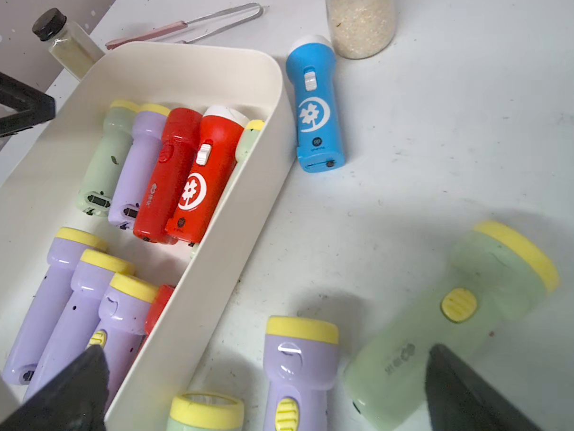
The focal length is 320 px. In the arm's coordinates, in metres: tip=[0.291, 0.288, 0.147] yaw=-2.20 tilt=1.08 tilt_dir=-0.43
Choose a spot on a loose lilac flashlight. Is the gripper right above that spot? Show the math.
Loose lilac flashlight: at (299, 371)
Going straight down, the gripper lands at: (334, 383)
Offset right in the image ~ -0.017 m
Offset up in the image ~ 0.005 m
Image right, in the arm's axes = (cos(yaw), sin(yaw)) = (cos(-2.20), sin(-2.20)) = (-0.589, -0.808)
Image up, in the arm's axes = (-sin(yaw), cos(yaw)) = (0.808, -0.589)
Move = offset right * image right + offset up * image up = -0.017 * (-0.589, -0.808) + 0.005 * (0.808, -0.589) = (0.014, 0.011) m
New position = tip + move = (0.291, 0.288) + (0.014, 0.011) = (0.305, 0.299) m
Length of the move = sqrt(0.014**2 + 0.011**2) = 0.018 m
Lined up (within 0.02 m)? 0.018 < 0.02, so yes
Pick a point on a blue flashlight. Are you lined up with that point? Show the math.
Blue flashlight: at (314, 115)
Going straight down, the gripper lands at: (334, 383)
Offset right in the image ~ 0.004 m
Offset up in the image ~ 0.180 m
Image right, in the arm's axes = (cos(yaw), sin(yaw)) = (cos(-2.20), sin(-2.20)) = (-0.589, -0.808)
Image up, in the arm's axes = (-sin(yaw), cos(yaw)) = (0.808, -0.589)
Move = offset right * image right + offset up * image up = 0.004 * (-0.589, -0.808) + 0.180 * (0.808, -0.589) = (0.143, -0.109) m
New position = tip + move = (0.291, 0.288) + (0.143, -0.109) = (0.434, 0.179) m
Length of the move = sqrt(0.143**2 + (-0.109)**2) = 0.180 m
Lined up (within 0.02 m)? 0.180 >= 0.02, so no
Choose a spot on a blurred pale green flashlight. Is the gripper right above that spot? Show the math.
Blurred pale green flashlight: at (450, 321)
Going straight down, the gripper lands at: (334, 383)
Offset right in the image ~ 0.064 m
Offset up in the image ~ 0.024 m
Image right, in the arm's axes = (cos(yaw), sin(yaw)) = (cos(-2.20), sin(-2.20)) = (-0.589, -0.808)
Image up, in the arm's axes = (-sin(yaw), cos(yaw)) = (0.808, -0.589)
Move = offset right * image right + offset up * image up = 0.064 * (-0.589, -0.808) + 0.024 * (0.808, -0.589) = (-0.018, -0.066) m
New position = tip + move = (0.291, 0.288) + (-0.018, -0.066) = (0.273, 0.222) m
Length of the move = sqrt((-0.018)**2 + (-0.066)**2) = 0.068 m
Lined up (within 0.02 m)? 0.068 >= 0.02, so no
